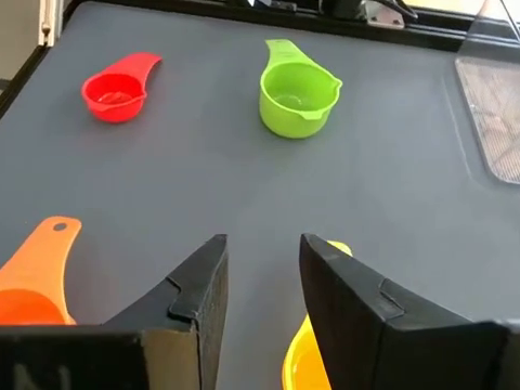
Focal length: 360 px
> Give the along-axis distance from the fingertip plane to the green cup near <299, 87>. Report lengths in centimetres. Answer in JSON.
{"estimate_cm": 32}
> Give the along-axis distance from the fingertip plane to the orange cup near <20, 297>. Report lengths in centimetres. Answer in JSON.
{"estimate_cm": 9}
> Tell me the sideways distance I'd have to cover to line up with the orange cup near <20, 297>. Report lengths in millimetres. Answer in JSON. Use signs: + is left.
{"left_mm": 149}
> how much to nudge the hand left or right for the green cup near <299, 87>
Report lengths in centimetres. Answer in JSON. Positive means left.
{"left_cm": -6}
